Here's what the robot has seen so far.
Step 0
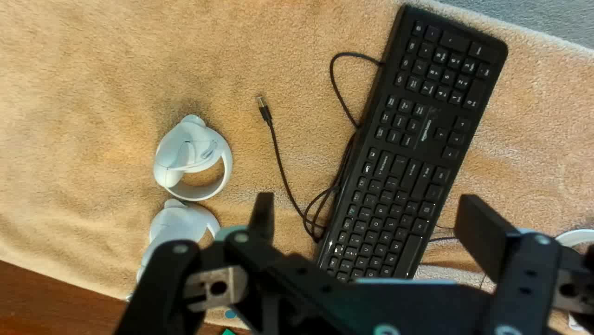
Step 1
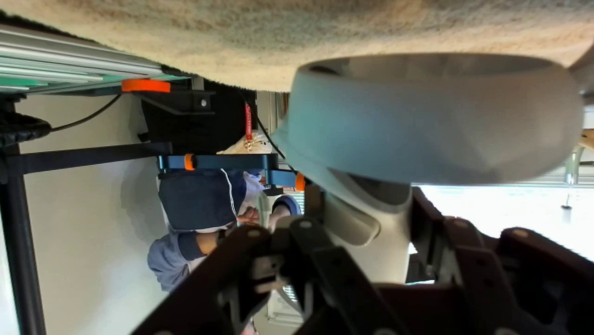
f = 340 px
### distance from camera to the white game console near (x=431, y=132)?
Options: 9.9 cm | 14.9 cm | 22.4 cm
9.9 cm

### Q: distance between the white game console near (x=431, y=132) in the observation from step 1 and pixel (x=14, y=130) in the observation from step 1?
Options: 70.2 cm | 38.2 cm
38.2 cm

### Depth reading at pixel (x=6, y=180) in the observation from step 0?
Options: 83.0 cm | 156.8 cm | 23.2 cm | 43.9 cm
43.9 cm

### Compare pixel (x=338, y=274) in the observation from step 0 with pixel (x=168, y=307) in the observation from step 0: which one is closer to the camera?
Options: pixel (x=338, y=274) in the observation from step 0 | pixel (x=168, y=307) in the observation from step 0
pixel (x=168, y=307) in the observation from step 0

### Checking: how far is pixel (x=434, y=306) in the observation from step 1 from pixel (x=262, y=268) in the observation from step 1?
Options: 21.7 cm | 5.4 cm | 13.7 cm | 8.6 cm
5.4 cm

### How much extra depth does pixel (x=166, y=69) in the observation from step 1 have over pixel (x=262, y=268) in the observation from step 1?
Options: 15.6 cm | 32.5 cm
15.6 cm

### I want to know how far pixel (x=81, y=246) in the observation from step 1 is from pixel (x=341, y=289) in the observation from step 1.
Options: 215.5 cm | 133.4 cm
133.4 cm

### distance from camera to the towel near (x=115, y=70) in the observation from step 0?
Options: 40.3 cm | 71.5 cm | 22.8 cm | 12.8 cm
40.3 cm

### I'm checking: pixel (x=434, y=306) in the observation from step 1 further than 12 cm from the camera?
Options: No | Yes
No

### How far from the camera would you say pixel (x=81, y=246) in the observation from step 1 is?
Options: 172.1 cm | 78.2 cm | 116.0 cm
116.0 cm

